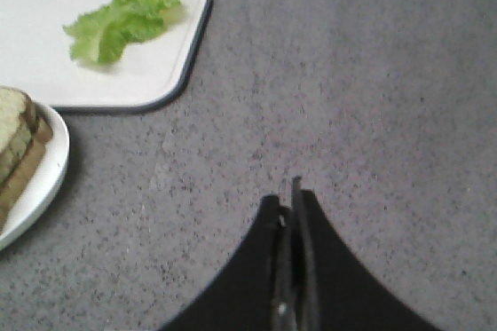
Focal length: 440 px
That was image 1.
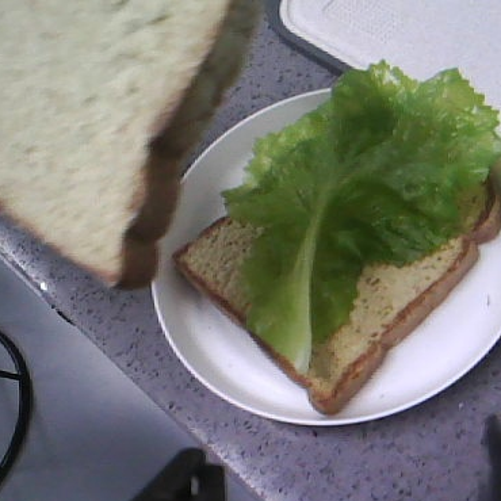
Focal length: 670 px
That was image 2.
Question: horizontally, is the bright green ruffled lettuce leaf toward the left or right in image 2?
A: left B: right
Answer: B

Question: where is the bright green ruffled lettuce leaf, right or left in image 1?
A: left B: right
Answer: A

